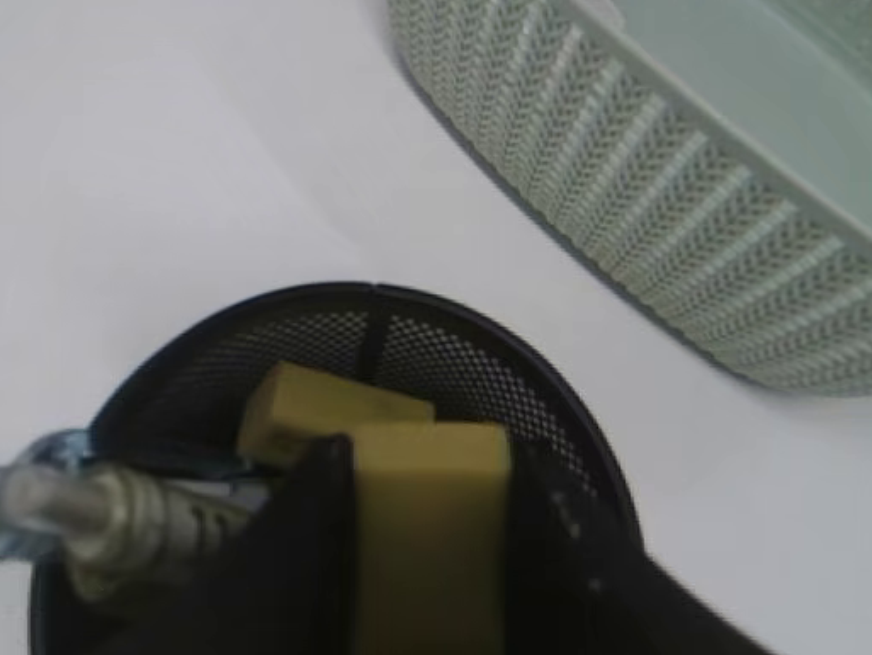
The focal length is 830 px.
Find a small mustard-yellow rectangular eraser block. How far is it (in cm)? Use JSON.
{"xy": [430, 484], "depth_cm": 10.4}
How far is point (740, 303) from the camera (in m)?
0.200
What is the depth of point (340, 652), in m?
0.104
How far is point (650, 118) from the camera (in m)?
0.176
